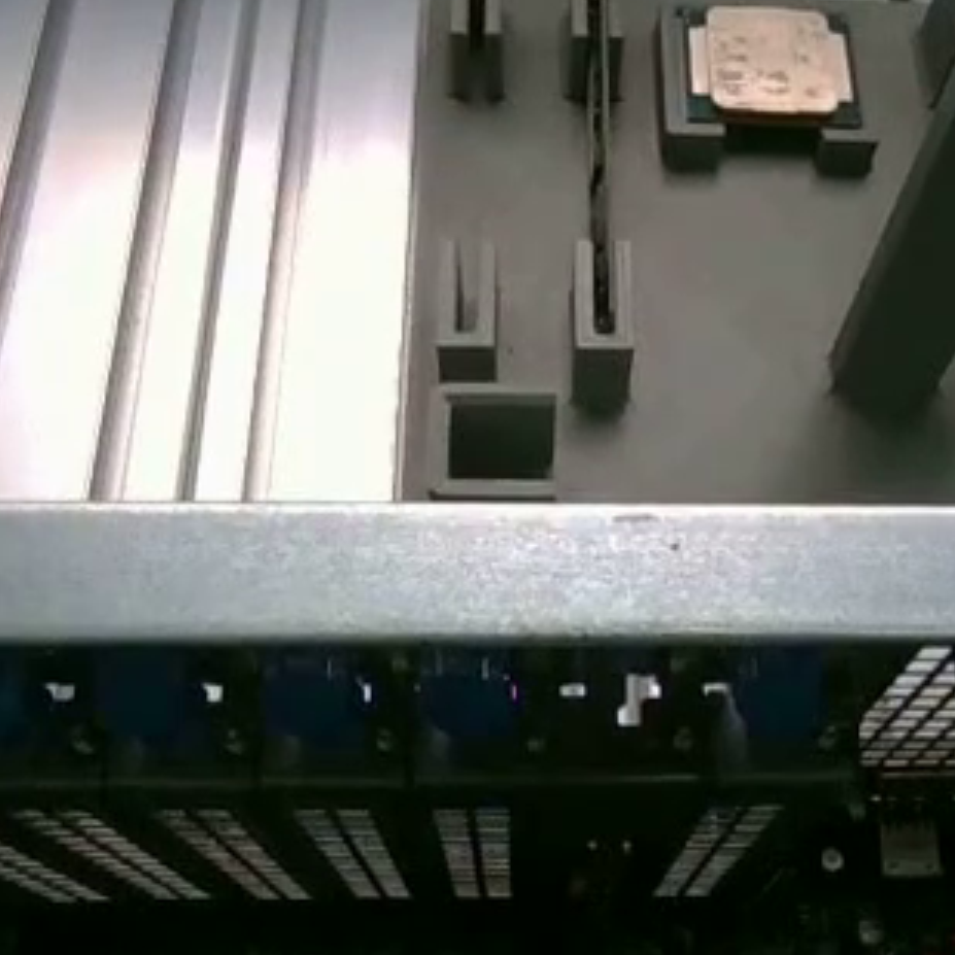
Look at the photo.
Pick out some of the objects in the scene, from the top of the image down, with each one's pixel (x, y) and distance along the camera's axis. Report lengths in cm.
- CPU processor chip: [746, 60]; 37.8 cm
- gray rectangular block: [468, 282]; 33.9 cm
- gray rectangular block: [604, 353]; 32.5 cm
- gray rectangular block: [489, 443]; 31.2 cm

